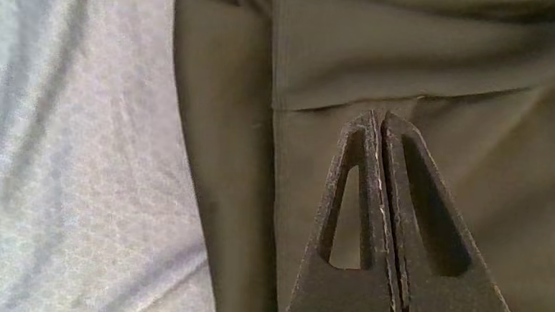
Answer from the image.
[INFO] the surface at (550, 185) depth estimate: 28.4 centimeters
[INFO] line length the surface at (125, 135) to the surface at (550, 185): 26.4 centimeters
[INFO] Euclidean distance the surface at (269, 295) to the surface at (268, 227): 3.5 centimeters
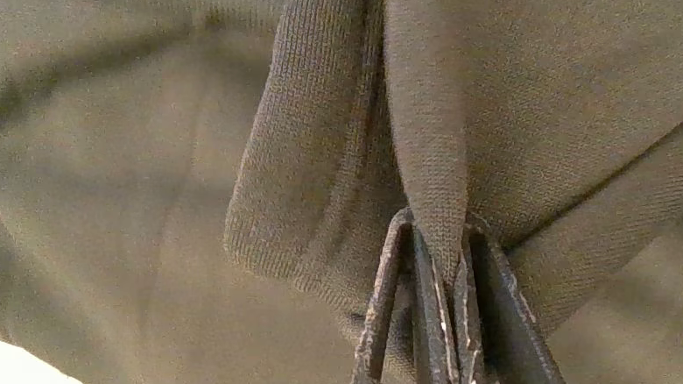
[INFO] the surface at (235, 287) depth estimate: 24.8 centimeters
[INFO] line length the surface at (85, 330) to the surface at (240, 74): 15.3 centimeters
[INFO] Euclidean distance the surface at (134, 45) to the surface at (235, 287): 11.2 centimeters
